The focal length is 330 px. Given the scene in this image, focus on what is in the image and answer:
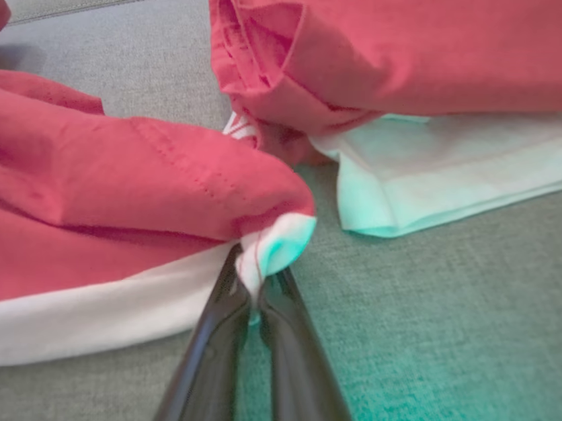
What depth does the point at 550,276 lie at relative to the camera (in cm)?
10.3

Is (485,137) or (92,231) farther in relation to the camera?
(485,137)

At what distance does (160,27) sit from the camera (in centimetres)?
21.0

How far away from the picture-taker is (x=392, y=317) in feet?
0.308

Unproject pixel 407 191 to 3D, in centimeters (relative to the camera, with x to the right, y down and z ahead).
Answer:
(4.1, -0.6, 11.1)

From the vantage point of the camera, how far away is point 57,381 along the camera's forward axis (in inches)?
3.13

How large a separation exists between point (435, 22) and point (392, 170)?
0.193 feet

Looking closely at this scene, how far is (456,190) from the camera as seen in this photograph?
0.115 metres

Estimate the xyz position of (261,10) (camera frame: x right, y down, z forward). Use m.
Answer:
(-0.006, -0.064, 0.108)

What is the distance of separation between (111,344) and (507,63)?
153 millimetres

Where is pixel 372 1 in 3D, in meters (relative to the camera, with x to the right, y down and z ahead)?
(0.033, -0.078, 0.128)

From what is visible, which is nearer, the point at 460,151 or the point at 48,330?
the point at 48,330

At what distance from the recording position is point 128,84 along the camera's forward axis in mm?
160

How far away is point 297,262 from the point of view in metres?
0.102

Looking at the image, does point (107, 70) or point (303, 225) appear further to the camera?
point (107, 70)

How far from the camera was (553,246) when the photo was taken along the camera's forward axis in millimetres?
110

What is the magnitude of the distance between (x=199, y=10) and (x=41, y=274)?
21.5 centimetres

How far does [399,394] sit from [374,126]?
0.083 metres

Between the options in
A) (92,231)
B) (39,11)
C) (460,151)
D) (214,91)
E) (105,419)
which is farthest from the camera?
(39,11)

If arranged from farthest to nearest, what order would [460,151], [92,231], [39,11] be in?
1. [39,11]
2. [460,151]
3. [92,231]

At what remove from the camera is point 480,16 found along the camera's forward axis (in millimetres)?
132

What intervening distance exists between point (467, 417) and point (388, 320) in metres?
0.028

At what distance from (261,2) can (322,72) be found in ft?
0.166
